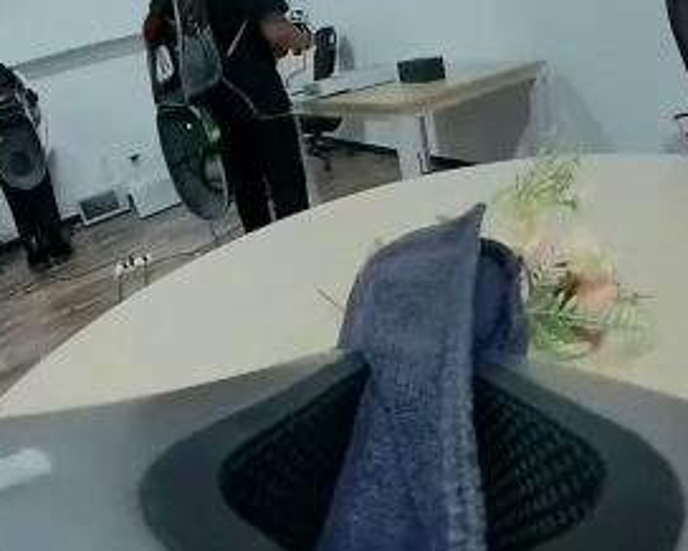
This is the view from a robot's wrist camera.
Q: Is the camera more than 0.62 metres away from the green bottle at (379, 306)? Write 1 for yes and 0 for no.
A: No green bottle in this image.
Q: Point to a backpack, then give the depth in meters.
A: (198, 34), 1.09 metres
